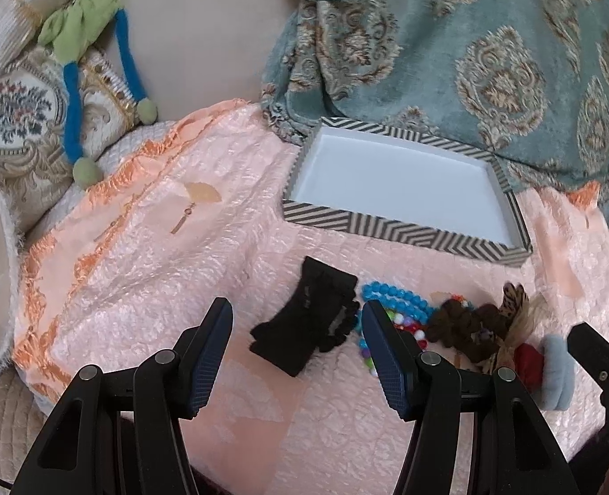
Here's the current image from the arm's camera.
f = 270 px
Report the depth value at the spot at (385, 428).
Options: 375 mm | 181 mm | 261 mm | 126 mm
181 mm
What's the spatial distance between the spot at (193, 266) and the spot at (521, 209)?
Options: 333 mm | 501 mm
501 mm
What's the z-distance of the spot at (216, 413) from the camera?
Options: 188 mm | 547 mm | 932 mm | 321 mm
188 mm
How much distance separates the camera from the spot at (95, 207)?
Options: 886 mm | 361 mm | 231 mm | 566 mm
361 mm
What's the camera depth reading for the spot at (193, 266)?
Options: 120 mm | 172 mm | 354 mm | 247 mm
247 mm
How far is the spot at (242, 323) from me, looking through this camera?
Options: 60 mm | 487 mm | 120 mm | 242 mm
242 mm
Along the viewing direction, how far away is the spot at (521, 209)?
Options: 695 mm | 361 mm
361 mm
